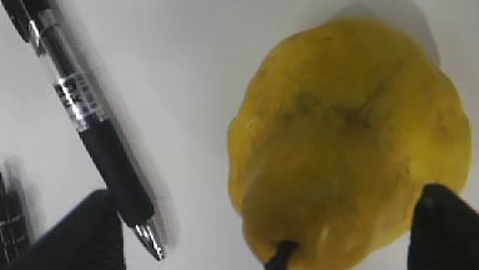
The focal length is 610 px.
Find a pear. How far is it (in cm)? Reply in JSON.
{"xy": [347, 143], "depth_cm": 14.9}
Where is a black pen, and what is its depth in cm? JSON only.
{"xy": [54, 69], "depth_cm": 21.4}
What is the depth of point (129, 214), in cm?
21.7
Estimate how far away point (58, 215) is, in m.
0.230
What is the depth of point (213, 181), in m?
0.223
